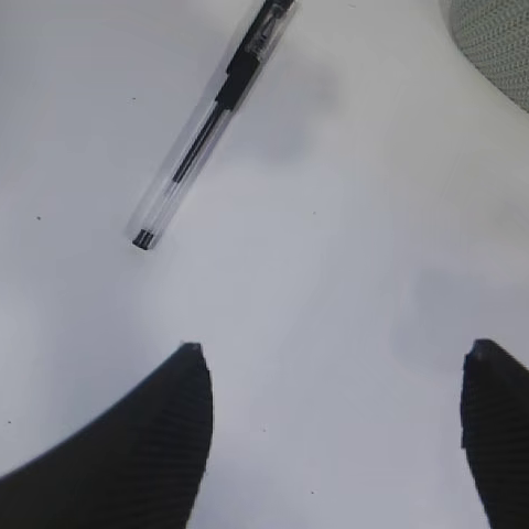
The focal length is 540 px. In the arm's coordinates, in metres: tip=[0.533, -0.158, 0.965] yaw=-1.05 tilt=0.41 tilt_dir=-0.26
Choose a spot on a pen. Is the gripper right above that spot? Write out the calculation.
Pen: at (266, 30)
Going straight down, the gripper lands at: (232, 248)
Error right in the picture: about 0.021 m
Error up in the picture: about 0.113 m
Picture right, in the arm's axes = (cos(yaw), sin(yaw)) = (cos(-1.05), sin(-1.05)) = (0.498, -0.867)
Picture up, in the arm's axes = (-sin(yaw), cos(yaw)) = (0.867, 0.498)
Move = error right * picture right + error up * picture up = 0.021 * (0.498, -0.867) + 0.113 * (0.867, 0.498) = (0.108, 0.038) m
New position = tip + move = (0.533, -0.158) + (0.108, 0.038) = (0.641, -0.120) m
Distance to move = sqrt(0.108^2 + 0.038^2) = 0.114 m
Lined up (within 0.02 m)? 0.114 >= 0.02, so no
